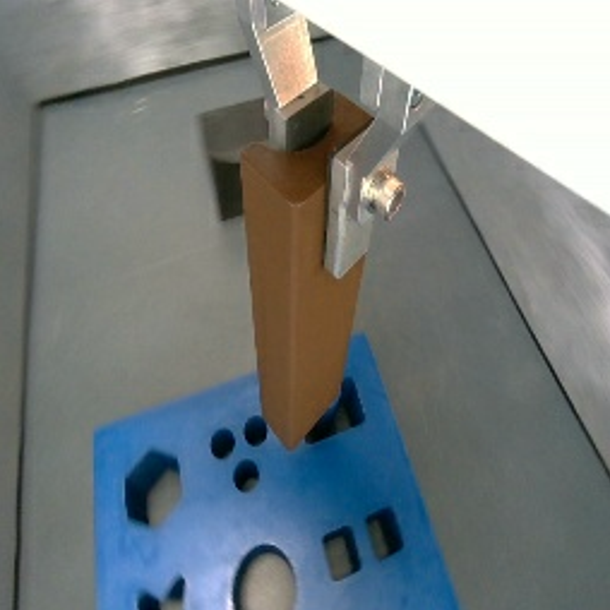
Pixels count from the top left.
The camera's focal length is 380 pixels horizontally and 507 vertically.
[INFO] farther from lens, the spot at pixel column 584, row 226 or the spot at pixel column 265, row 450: the spot at pixel column 584, row 226
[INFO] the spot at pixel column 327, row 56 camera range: 575mm
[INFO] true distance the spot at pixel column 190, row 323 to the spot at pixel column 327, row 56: 386mm
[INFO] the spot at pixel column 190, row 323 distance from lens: 383mm
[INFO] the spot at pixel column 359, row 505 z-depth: 273mm
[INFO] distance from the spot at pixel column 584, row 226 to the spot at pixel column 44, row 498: 532mm
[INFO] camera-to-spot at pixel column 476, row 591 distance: 298mm
